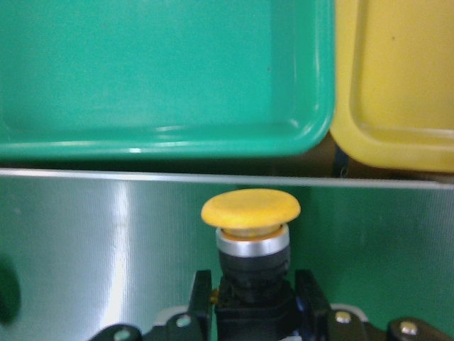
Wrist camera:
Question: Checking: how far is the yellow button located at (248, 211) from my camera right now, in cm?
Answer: approx. 13 cm

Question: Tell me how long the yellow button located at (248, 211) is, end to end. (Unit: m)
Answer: approx. 0.04 m

